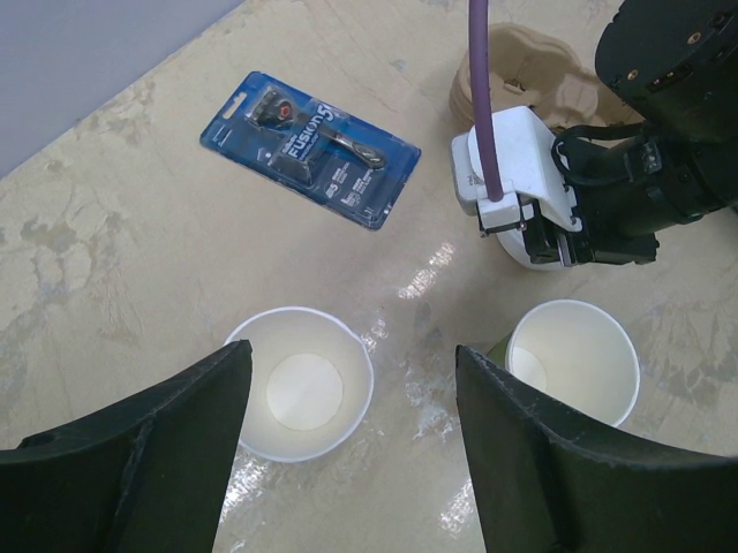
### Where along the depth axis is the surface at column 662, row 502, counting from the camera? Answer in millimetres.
~48 mm

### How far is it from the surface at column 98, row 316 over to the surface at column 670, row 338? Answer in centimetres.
~51.4 cm

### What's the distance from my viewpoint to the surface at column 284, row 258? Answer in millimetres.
~408 mm

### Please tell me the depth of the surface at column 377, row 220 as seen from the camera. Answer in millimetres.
~425 mm

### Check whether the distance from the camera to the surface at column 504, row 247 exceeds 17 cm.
yes

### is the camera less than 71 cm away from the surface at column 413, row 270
yes

